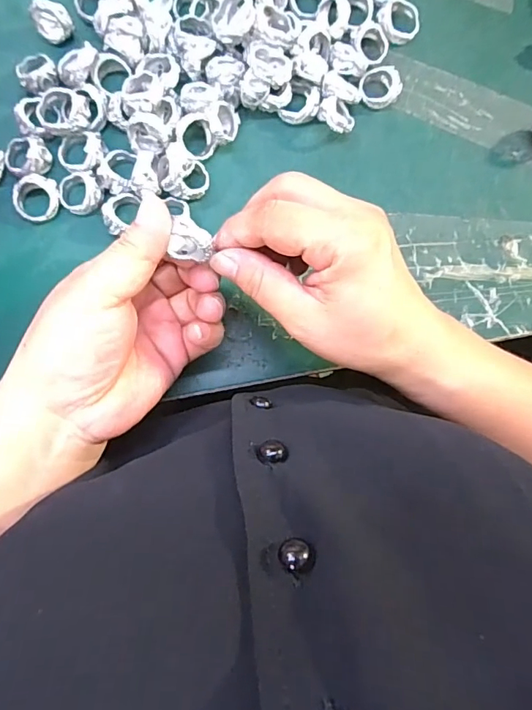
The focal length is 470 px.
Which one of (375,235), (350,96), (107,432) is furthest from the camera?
(350,96)

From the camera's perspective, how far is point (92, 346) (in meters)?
0.200

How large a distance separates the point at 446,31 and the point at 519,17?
6.0cm

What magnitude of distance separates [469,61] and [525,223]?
5.00 inches

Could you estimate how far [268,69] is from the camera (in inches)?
11.17

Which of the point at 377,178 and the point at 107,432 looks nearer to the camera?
the point at 107,432

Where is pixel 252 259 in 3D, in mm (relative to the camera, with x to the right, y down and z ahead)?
(-6, -45, 220)

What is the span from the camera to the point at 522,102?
324 mm

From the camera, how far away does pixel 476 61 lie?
0.329m

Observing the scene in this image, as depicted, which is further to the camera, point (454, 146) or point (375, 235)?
point (454, 146)

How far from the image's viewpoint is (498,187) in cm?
31.9

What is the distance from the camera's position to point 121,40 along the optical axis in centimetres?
29.5

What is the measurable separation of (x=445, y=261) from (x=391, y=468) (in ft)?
0.619

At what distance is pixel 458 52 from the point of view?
0.329 meters

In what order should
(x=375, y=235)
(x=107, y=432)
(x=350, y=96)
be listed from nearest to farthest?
(x=375, y=235) → (x=107, y=432) → (x=350, y=96)

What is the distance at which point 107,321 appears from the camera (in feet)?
0.666

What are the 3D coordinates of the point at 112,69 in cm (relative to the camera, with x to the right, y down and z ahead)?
(-10.2, -19.0, 31.0)

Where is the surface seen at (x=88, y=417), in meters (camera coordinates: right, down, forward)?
(-0.078, 0.027, 0.213)

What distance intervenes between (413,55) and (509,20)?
0.082 m

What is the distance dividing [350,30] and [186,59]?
0.380ft

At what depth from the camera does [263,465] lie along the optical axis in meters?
0.180

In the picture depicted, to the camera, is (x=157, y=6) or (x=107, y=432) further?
(x=157, y=6)

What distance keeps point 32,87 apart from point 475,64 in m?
0.305
